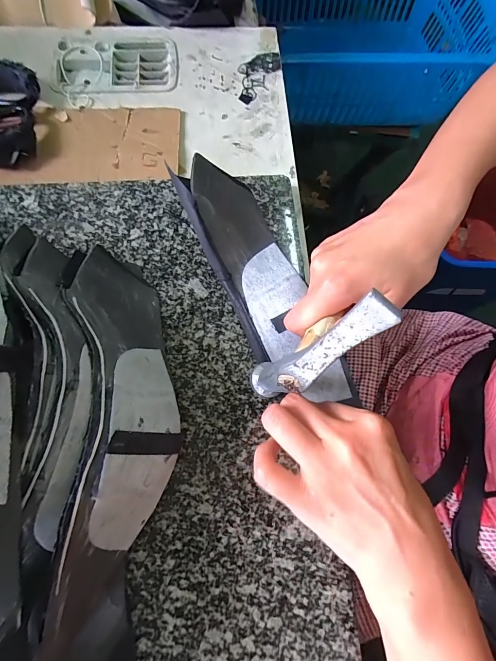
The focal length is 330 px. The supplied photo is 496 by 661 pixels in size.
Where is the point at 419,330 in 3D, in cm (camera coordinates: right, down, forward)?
(24.9, 0.0, 48.0)

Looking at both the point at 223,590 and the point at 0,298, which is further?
the point at 223,590

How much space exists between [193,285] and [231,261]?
0.138 feet

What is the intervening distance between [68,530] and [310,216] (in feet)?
4.048

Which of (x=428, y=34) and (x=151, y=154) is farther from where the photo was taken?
(x=428, y=34)

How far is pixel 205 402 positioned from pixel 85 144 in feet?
1.030

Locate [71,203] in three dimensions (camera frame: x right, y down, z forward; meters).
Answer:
(-0.174, -0.126, 0.327)

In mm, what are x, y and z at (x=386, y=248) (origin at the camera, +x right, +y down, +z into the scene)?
(94, -56, 225)

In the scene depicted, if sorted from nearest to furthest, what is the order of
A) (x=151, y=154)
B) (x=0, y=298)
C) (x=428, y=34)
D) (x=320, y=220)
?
(x=0, y=298), (x=151, y=154), (x=428, y=34), (x=320, y=220)

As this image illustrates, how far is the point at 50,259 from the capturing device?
0.886ft

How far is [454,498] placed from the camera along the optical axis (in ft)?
1.161

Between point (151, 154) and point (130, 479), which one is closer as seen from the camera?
point (130, 479)

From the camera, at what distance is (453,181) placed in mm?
246

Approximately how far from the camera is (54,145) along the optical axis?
365mm

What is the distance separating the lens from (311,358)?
0.203 m

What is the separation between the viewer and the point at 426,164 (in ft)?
0.855

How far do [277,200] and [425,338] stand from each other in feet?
0.949

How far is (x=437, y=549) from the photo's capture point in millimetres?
184

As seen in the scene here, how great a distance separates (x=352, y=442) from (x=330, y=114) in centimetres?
74.8

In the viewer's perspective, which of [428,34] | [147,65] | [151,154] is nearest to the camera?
[151,154]

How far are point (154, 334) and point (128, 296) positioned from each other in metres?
0.041

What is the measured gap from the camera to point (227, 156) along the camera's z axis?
0.378 m

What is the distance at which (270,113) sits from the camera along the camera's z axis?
0.395m
